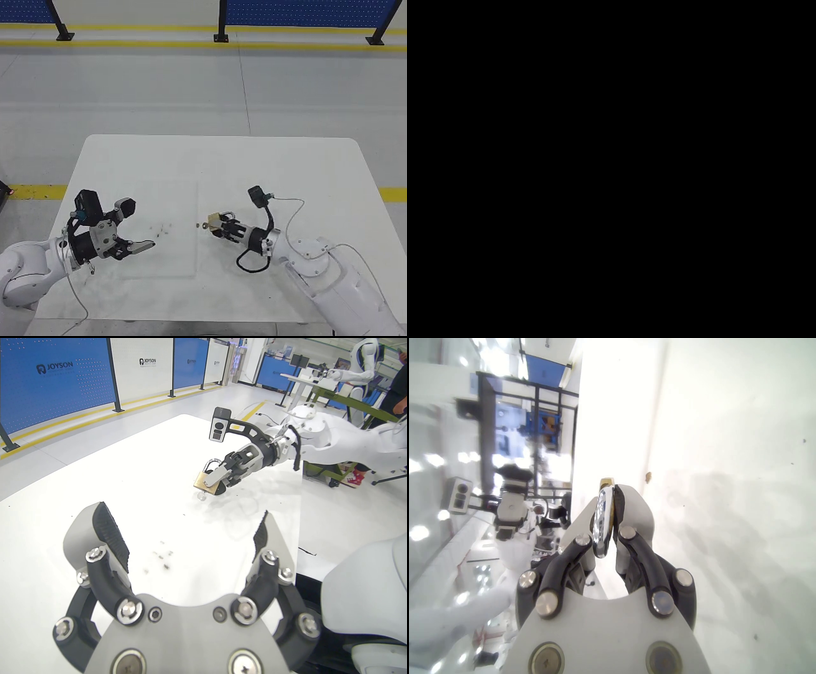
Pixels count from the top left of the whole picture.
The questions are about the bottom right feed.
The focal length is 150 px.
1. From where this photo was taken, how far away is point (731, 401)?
104 mm
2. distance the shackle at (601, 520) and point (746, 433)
111 mm
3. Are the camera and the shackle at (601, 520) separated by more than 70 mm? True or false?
True
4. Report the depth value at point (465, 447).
3804 mm
